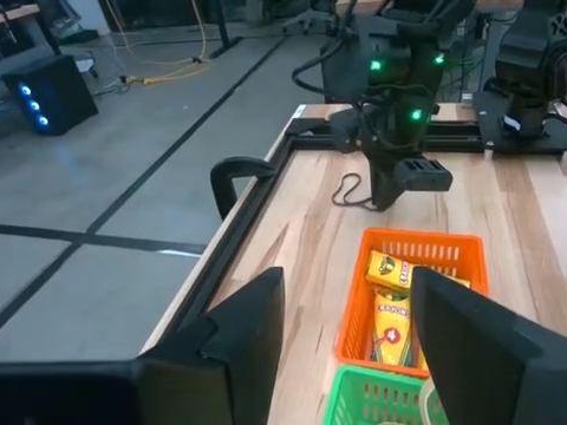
Q: Depth estimate for point (164, 267), please.
A: 178.4 cm
Q: What is the distance between the camera and point (425, 174)?
A: 37.4 cm
Q: What's the range from the camera to point (213, 61)?
A: 429.0 cm
